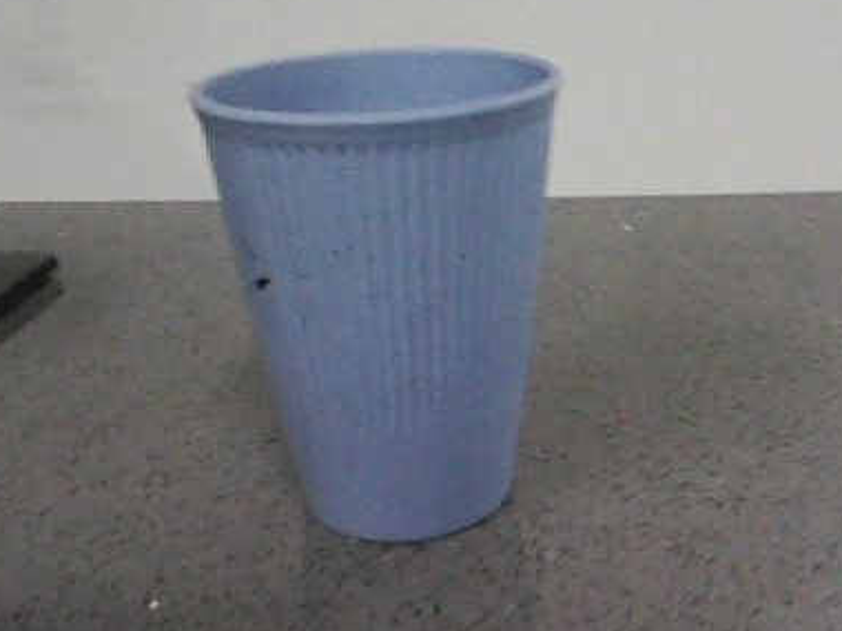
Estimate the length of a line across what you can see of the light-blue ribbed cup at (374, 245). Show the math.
True span ≈ 12.3 cm
Opposite edges: (374, 52), (374, 536)
Span in pixels = 536 - 52 = 484 px
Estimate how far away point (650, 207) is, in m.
0.512
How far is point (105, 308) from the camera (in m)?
0.430
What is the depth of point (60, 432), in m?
0.335
